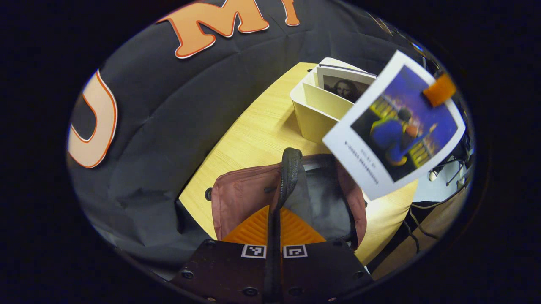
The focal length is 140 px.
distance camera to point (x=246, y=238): 8 centimeters
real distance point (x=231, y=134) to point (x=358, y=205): 54 centimeters
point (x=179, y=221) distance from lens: 37 centimeters
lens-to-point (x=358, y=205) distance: 27 centimeters
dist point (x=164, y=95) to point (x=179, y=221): 48 centimeters
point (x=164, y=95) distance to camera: 22 centimeters
